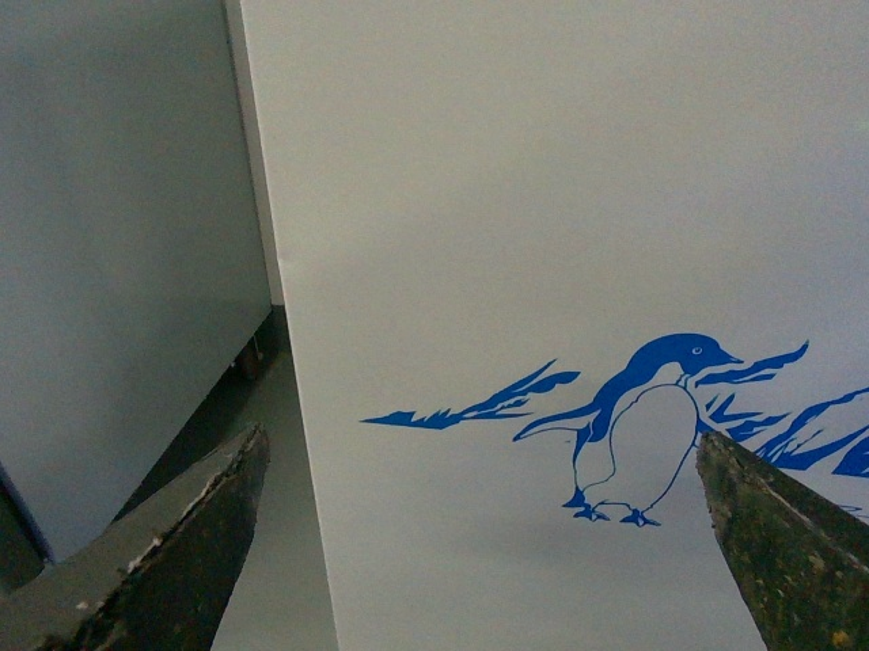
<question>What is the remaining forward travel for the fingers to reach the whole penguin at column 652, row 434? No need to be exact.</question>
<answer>Around 14 cm to go.</answer>
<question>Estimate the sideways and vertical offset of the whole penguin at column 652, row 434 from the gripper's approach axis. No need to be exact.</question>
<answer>You'd move 10 cm to the right and 11 cm down.</answer>
